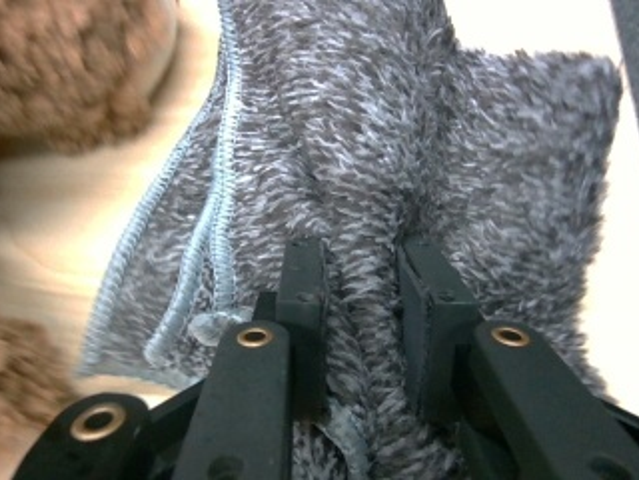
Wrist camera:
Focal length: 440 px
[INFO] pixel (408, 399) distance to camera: 8.9 cm
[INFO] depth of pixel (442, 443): 8.6 cm
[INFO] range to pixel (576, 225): 11.2 cm
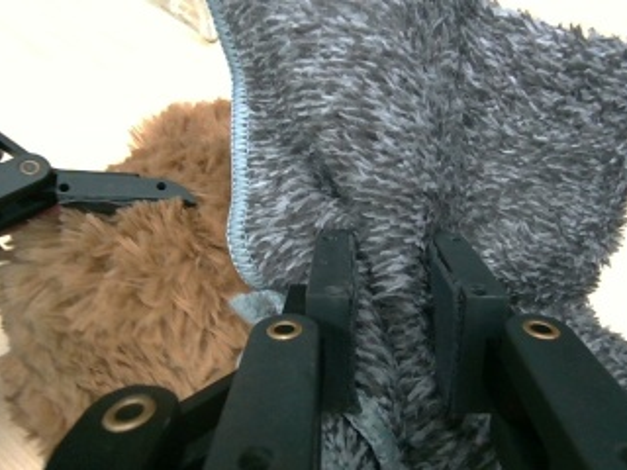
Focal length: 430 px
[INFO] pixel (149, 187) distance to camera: 13.5 cm
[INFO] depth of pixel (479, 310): 7.3 cm
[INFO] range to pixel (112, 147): 27.9 cm
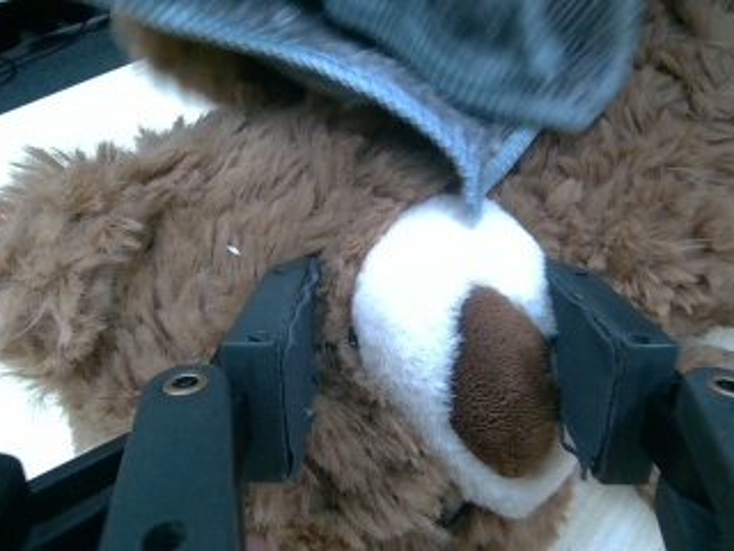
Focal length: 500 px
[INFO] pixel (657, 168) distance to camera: 15.0 cm
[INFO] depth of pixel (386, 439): 13.2 cm
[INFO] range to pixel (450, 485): 13.2 cm
